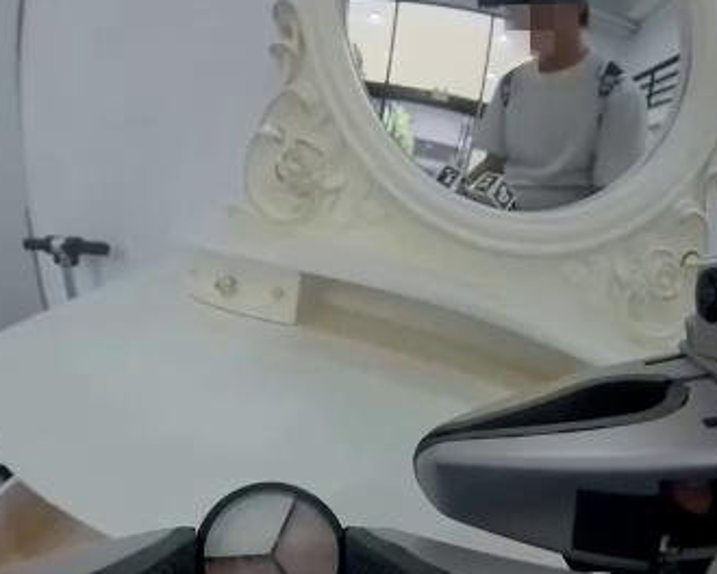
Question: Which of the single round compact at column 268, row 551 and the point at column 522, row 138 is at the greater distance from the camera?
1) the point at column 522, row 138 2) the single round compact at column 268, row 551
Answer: 1) the point at column 522, row 138

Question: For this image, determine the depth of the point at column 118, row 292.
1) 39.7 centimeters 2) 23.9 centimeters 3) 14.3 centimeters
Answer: 1) 39.7 centimeters

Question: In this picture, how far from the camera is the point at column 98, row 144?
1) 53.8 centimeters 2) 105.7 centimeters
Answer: 1) 53.8 centimeters

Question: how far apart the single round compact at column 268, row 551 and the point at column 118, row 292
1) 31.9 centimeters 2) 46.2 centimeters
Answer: 2) 46.2 centimeters

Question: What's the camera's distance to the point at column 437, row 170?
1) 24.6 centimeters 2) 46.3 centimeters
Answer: 2) 46.3 centimeters

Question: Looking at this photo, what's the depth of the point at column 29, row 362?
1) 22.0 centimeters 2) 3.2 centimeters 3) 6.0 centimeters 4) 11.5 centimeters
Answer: 1) 22.0 centimeters

